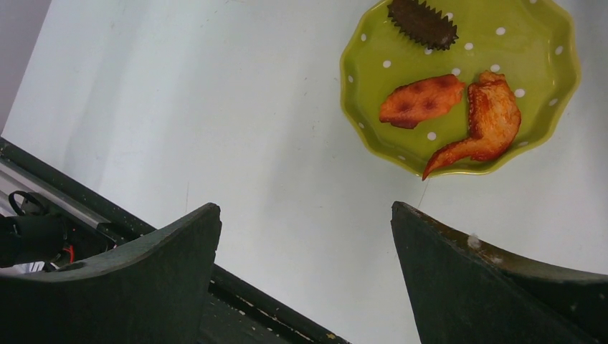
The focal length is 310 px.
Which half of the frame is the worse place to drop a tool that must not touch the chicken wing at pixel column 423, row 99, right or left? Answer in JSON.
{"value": "right"}
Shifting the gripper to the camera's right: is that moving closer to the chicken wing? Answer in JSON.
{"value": "yes"}
